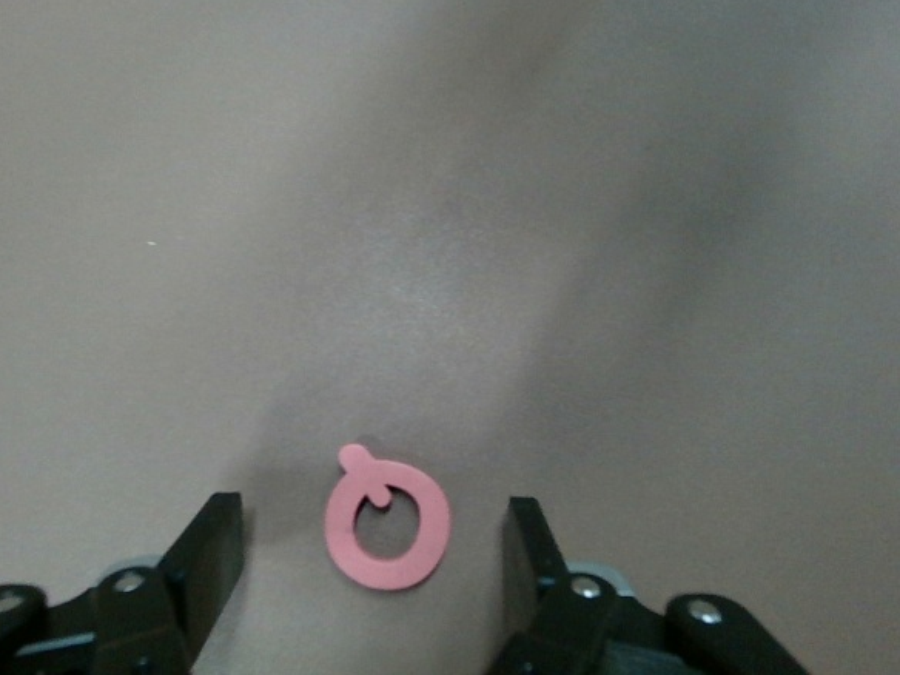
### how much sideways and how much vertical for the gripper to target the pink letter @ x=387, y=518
0.4 cm to the right, 0.7 cm up.

